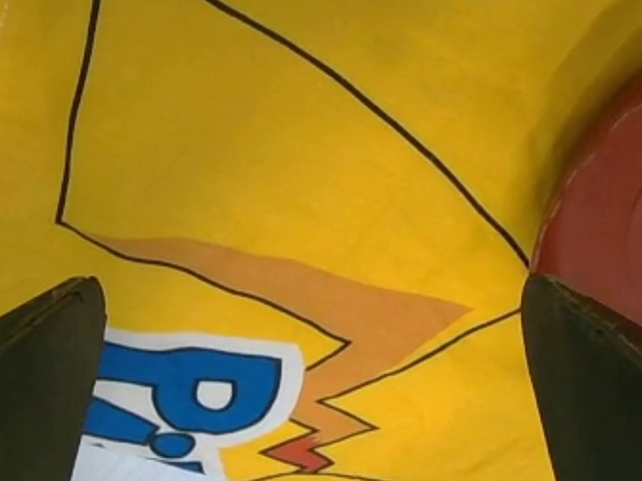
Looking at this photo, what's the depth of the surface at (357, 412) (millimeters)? Somewhere near 287 mm.
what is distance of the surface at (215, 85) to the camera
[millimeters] It's about 191 mm away.
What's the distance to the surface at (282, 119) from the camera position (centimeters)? I'd estimate 19.8 cm.
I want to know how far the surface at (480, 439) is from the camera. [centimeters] I'd estimate 29.9 cm.
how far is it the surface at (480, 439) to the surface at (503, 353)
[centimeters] It comes to 5.2 cm.
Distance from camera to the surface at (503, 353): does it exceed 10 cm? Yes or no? yes
